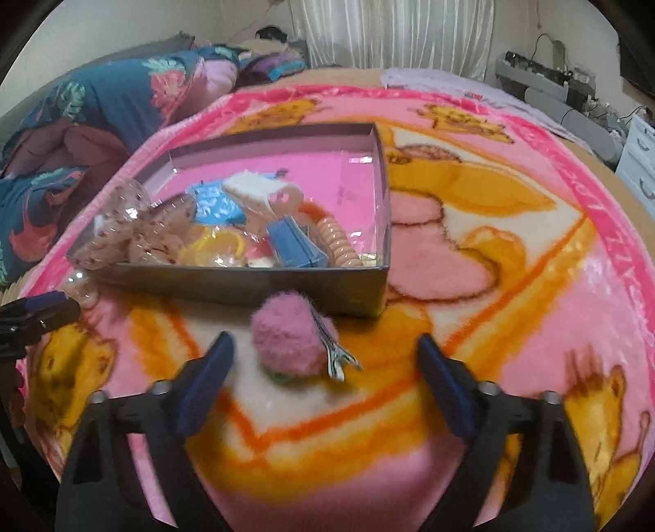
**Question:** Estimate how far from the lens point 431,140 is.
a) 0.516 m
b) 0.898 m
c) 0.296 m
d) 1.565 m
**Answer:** c) 0.296 m

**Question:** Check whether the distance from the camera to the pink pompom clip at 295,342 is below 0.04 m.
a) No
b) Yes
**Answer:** a) No

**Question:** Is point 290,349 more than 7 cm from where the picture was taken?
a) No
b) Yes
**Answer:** b) Yes

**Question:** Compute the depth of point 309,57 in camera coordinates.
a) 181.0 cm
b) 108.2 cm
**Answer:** a) 181.0 cm

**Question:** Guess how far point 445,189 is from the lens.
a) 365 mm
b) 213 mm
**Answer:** b) 213 mm

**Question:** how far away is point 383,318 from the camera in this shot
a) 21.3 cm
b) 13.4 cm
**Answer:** b) 13.4 cm

